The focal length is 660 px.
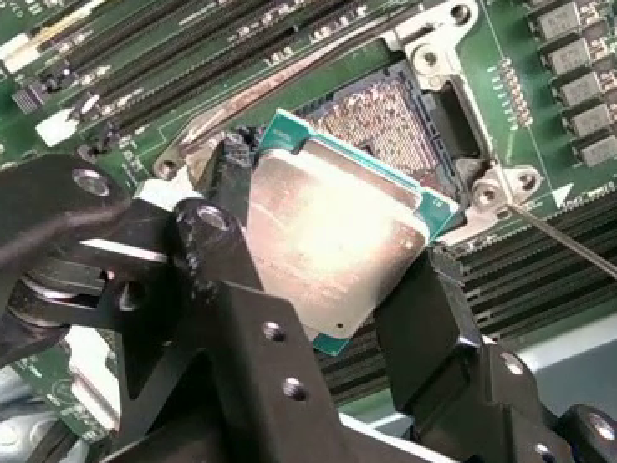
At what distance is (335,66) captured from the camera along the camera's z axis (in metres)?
0.187

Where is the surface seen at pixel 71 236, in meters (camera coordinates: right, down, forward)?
(-0.035, 0.001, 0.096)

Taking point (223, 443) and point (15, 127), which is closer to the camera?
point (223, 443)

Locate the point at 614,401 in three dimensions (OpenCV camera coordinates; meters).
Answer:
(0.097, 0.054, 0.209)

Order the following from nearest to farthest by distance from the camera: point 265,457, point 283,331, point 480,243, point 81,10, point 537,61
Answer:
1. point 265,457
2. point 283,331
3. point 81,10
4. point 537,61
5. point 480,243

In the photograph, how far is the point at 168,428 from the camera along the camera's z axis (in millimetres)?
75

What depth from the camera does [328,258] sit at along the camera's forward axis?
0.147m

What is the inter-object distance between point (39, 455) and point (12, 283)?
8.44 inches

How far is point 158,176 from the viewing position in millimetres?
201

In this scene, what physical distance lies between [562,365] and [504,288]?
1.42 inches

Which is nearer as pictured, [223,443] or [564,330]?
[223,443]

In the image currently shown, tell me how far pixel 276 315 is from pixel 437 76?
0.381ft

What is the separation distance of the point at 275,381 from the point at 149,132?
13.4 centimetres

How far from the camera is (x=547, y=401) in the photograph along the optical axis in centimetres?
22.2

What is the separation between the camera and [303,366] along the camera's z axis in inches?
3.28

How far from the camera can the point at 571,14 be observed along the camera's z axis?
6.95 inches

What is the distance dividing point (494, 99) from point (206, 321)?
0.134 metres

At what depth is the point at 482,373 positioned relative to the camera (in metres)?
0.114

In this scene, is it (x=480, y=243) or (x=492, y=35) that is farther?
(x=480, y=243)

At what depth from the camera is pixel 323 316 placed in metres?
0.157

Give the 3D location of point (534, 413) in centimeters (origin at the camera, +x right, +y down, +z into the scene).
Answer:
(3.7, 3.0, 10.8)

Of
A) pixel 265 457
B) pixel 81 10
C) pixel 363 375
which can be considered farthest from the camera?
pixel 363 375

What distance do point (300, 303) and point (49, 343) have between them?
6.5 cm
